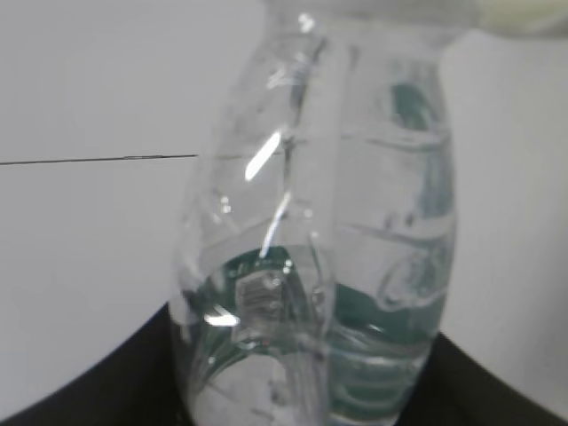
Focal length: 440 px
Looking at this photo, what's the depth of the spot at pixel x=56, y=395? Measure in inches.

2.9 inches

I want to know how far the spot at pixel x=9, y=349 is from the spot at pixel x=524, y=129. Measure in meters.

0.431 meters

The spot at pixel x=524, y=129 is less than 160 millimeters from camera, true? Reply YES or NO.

NO

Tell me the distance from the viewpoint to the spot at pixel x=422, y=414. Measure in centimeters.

8.7 centimeters

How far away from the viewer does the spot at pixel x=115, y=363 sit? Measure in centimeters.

8.3 centimeters

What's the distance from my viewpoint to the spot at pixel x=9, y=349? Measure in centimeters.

38.5 centimeters

